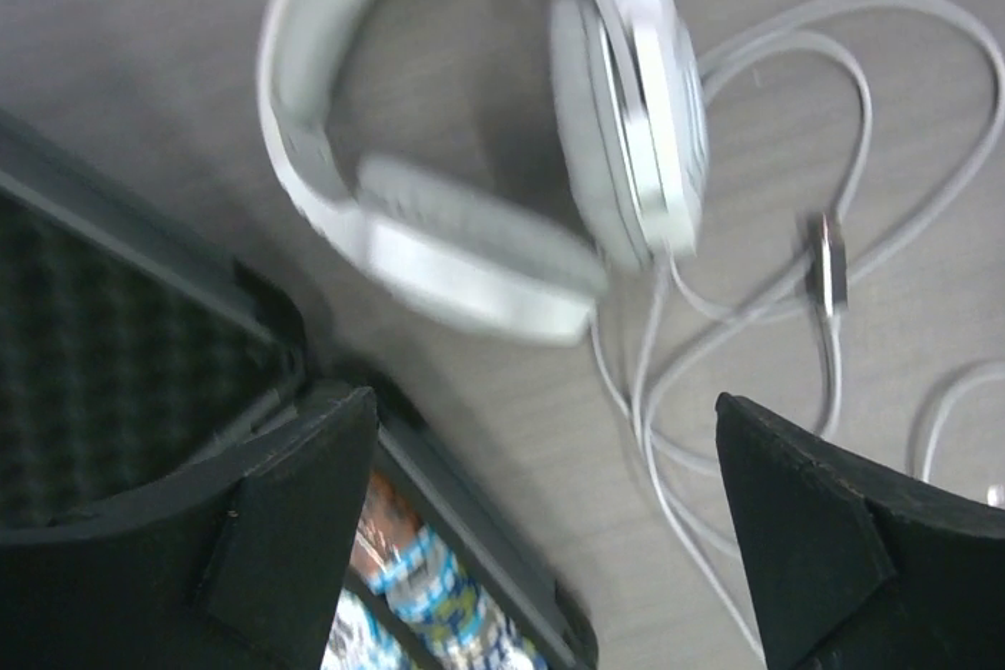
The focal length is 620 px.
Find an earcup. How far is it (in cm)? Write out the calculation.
Pixel: (587, 118)
Opposite edges: (559, 135), (615, 123)
Apparent size = sqrt((615 - 559)^2 + (135 - 123)^2) = 57 px
Physical size ≈ 2.1 cm
Distance from the camera = focal length * physical size / apparent size = 620 * 2.1 / 57 = 22.8 cm
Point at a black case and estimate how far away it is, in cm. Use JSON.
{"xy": [165, 455], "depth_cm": 29.6}
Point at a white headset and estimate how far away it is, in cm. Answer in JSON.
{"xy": [477, 262], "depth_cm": 22.7}
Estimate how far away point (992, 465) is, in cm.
32.5
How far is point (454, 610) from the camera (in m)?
0.290
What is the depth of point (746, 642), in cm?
35.0
